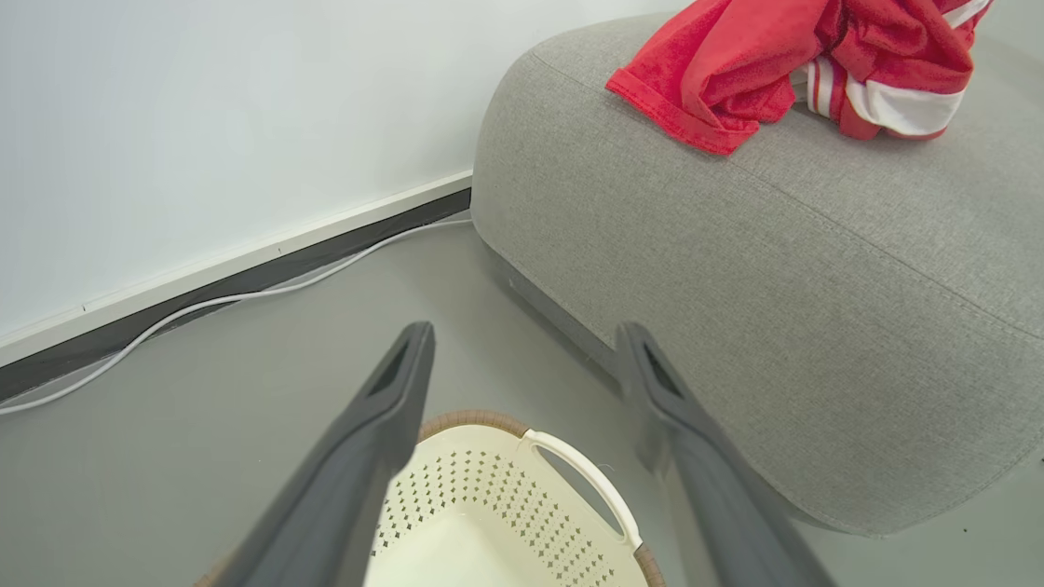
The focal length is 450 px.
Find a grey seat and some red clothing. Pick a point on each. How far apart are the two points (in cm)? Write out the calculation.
Grey seat: at (846, 298), depth ≈ 29.0 cm
Red clothing: at (769, 57), depth ≈ 29.7 cm
Difference across the image ≈ 16.9 cm
Depth difference = 29.7 - 29.0 = 0.7 cm
Straight-line distance = sqrt(difference across the image^2 + depth difference^2) = sqrt(16.9^2 + 0.7^2) = 16.9 cm
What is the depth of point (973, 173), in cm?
30.7
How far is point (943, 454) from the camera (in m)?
0.277
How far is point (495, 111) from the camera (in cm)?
45.5
